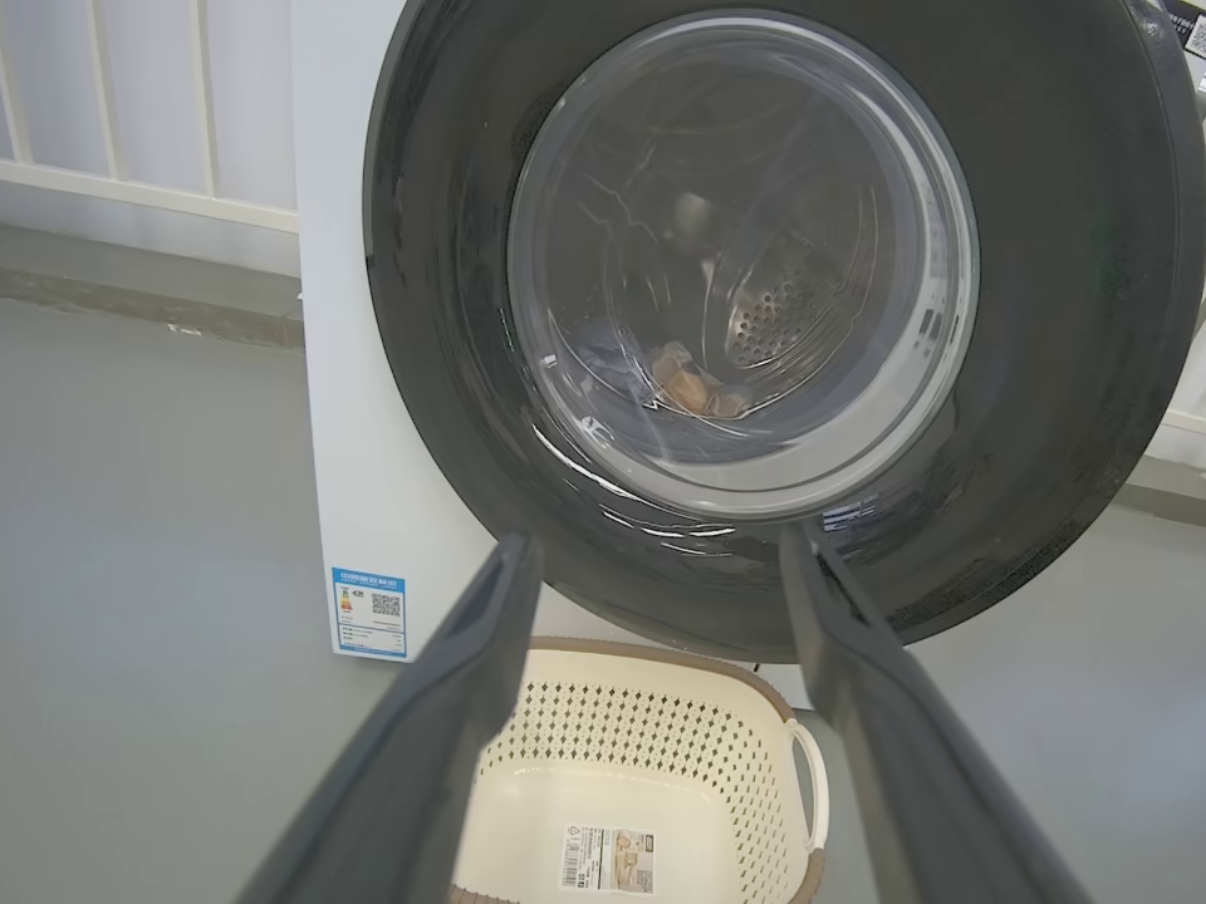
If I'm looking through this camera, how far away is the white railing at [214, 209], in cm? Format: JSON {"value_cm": 98.8}
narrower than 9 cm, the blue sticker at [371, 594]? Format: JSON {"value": true}
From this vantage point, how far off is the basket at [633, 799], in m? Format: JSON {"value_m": 0.529}
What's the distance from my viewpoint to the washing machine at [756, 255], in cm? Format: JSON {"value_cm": 44.1}
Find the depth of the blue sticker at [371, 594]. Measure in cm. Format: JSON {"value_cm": 53.6}
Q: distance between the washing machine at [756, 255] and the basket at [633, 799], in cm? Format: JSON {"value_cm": 47.0}
